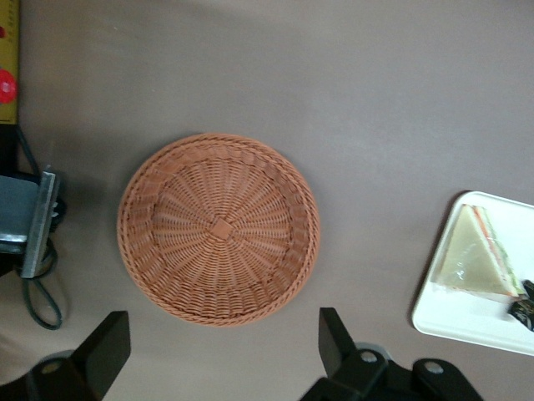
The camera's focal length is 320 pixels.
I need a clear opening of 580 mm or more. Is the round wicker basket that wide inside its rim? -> nope
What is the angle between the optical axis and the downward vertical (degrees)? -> 12
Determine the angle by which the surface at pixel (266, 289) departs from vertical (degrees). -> 35
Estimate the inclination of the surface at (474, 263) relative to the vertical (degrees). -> 20
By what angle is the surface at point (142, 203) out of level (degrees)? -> 59
